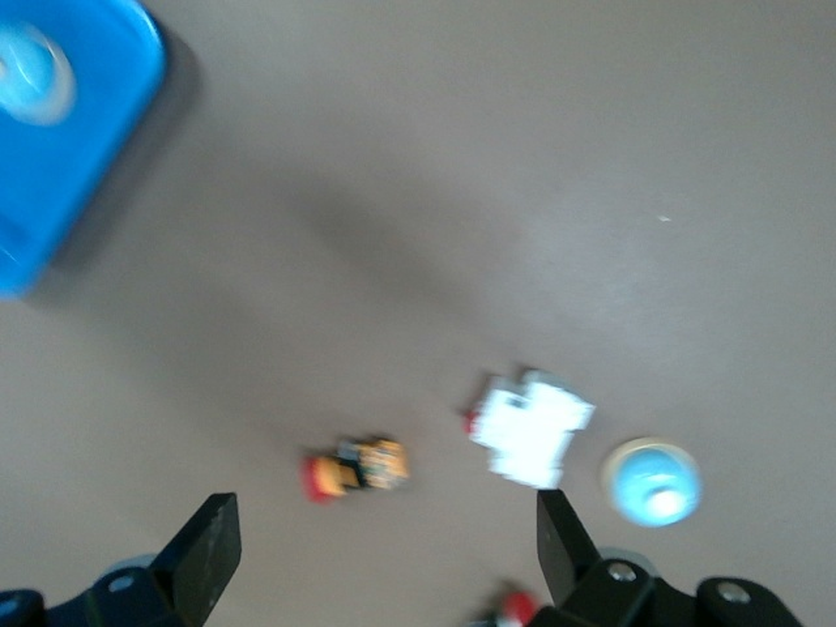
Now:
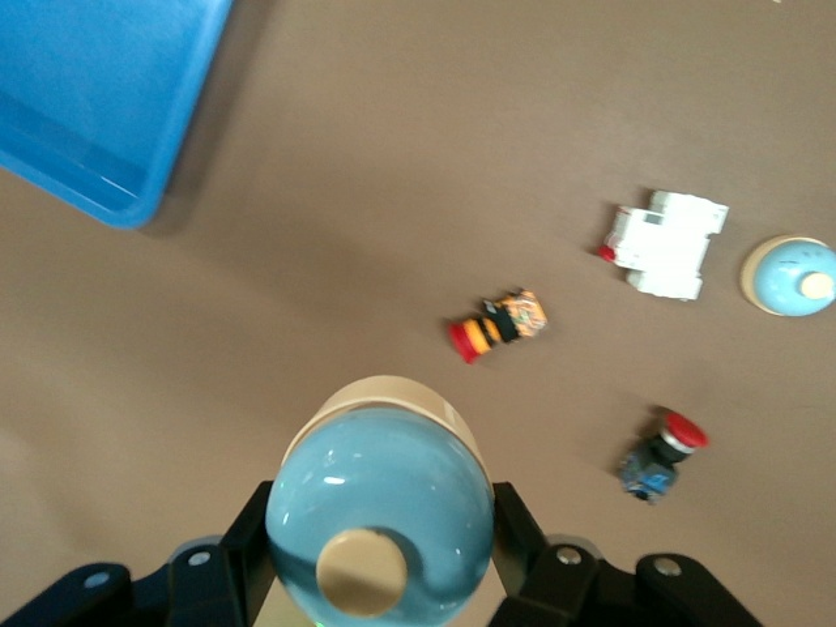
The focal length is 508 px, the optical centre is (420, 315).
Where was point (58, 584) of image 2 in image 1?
on the gripper
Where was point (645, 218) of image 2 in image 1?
[508, 402]
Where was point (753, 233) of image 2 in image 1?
[621, 429]
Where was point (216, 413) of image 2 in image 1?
[57, 493]
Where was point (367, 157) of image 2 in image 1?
[255, 275]
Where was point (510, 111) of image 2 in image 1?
[400, 262]
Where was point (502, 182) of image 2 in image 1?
[383, 328]
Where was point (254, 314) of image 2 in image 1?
[116, 401]
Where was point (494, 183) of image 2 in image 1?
[375, 327]
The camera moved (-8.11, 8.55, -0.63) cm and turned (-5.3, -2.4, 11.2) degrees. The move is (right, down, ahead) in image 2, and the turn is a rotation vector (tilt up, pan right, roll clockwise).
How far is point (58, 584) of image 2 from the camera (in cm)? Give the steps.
Same point in image 1: it moves with the camera, so can't triangulate
Depth by eye ≈ 10.2 cm
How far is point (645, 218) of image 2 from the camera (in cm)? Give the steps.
Same point in image 1: (508, 402)
Lens distortion: small
With the camera's turn undone = (508, 402) rotated by (5.3, 2.4, -11.2) degrees = (540, 334)
Shift in y = 334 - 218 = 116 px
Pixels from centre = 334 - 315 = 19 px
Depth = (focal length · move down - pixels from centre · move ahead) / shift = (508 · 8.55 - 19 · (-0.63)) / 116 = (4343.4 - (-11.97)) / 116 = 4355.37 / 116 = 37.5 cm
